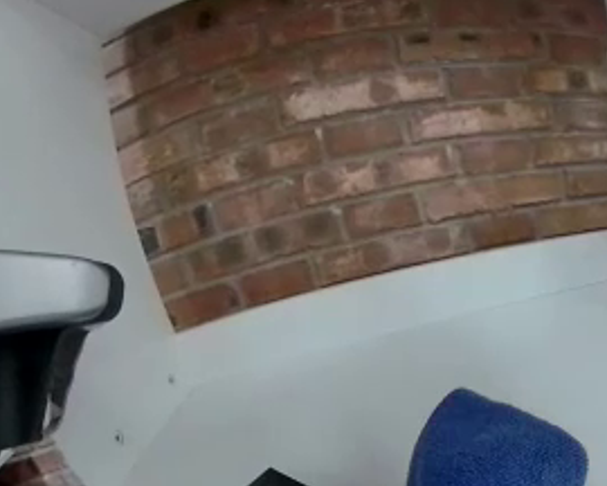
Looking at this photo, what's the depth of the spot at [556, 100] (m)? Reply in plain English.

Along the camera's viewing axis, the spot at [556, 100] is 0.466 m out.

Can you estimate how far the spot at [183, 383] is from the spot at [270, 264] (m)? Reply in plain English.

The direct distance between the spot at [270, 264] and the spot at [183, 383] works out to 0.210 m.

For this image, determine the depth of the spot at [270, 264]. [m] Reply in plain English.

The z-distance from the camera to the spot at [270, 264] is 0.551 m.

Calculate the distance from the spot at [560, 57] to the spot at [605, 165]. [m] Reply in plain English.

Measured point to point, the spot at [560, 57] and the spot at [605, 165] are 0.200 m apart.

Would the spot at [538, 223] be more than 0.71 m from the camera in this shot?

nope

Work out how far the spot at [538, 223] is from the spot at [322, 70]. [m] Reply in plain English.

The distance of the spot at [538, 223] from the spot at [322, 70] is about 0.405 m.

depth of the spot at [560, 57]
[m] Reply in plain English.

The spot at [560, 57] sits 0.460 m from the camera.

